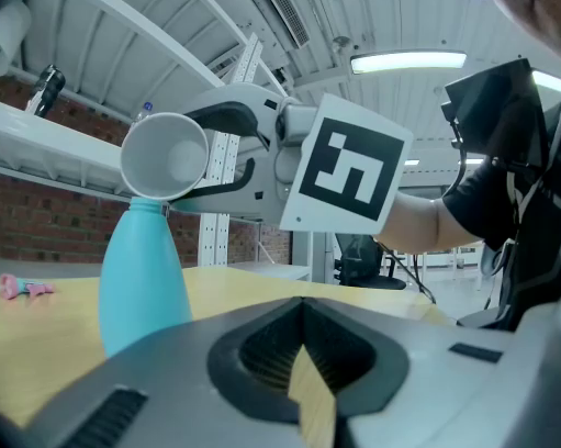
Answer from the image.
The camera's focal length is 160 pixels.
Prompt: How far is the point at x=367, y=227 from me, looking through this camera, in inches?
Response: About 3.7 in from the camera.

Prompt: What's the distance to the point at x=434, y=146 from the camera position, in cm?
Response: It's 223.8 cm away.

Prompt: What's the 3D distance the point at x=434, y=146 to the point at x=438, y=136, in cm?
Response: The distance is about 22.0 cm.

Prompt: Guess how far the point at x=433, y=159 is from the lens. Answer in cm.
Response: It's 289.2 cm away.

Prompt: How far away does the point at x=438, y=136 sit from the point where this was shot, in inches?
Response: The camera is 82.2 in from the point at x=438, y=136.

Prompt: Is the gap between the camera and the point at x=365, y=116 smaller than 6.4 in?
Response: yes

